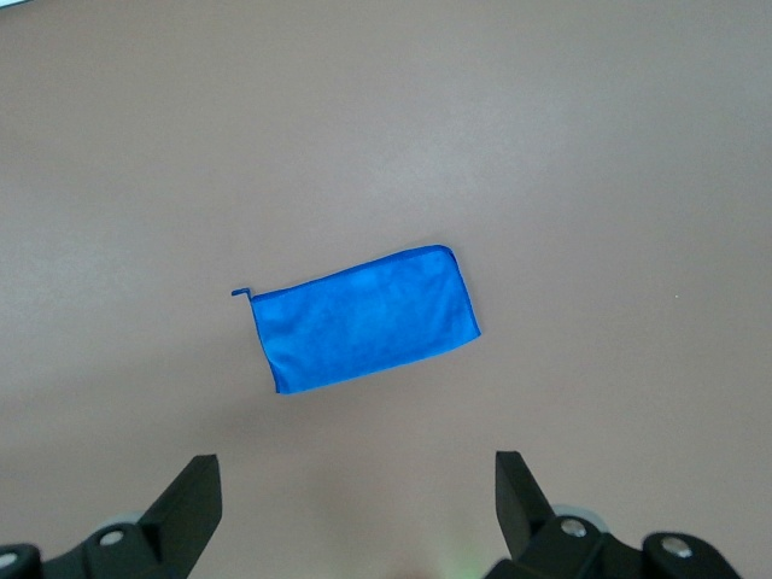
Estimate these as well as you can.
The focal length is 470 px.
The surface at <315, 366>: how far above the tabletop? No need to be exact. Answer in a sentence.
It's 0 centimeters up.

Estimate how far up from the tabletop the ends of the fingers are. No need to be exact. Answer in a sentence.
I'd estimate 49 centimeters.

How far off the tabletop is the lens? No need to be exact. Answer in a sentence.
It's 64 centimeters up.

